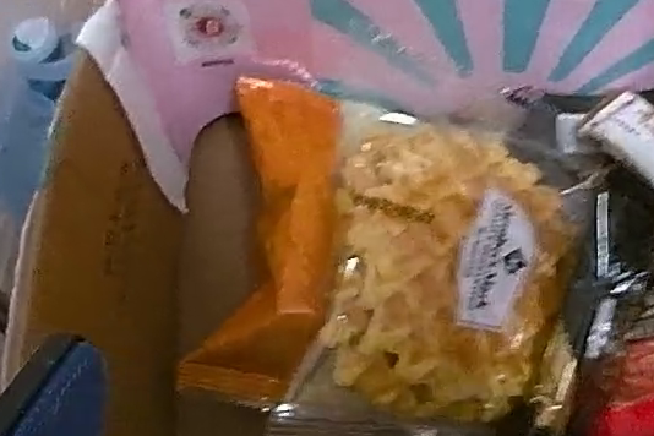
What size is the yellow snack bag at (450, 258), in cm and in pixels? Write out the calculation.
Actual size: about 8.4 cm
Edges: (433, 419), (465, 131)
Apparent size = sqrt((465 - 433)^2 + (419 - 131)^2) = 290 px
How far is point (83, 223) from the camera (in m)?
0.193
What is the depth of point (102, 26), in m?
0.208
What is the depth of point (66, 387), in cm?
9.3
